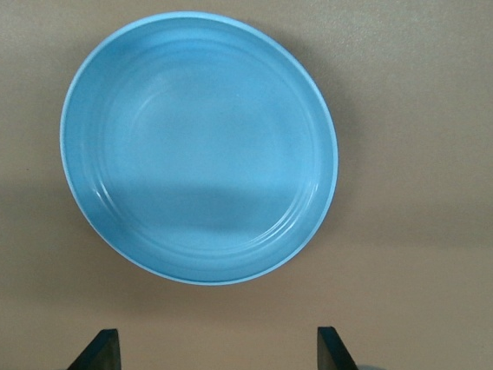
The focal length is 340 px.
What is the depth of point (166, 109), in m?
0.241
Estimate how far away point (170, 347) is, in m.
0.351
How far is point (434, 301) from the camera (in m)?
0.291
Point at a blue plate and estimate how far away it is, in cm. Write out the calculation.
Pixel: (200, 147)
Edges: (84, 62), (313, 234)
Apparent size = √((313 - 84)² + (234 - 62)²) = 286 px
Physical size ≈ 19.3 cm
Distance = focal length × physical size / apparent size = 340 × 19.3 / 286 = 22.9 cm
